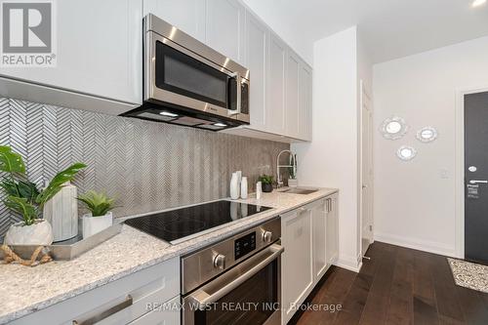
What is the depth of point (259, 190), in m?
1.981
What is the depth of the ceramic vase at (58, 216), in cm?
89.3
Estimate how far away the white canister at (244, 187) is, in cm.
189.3
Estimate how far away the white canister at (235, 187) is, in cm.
183.6
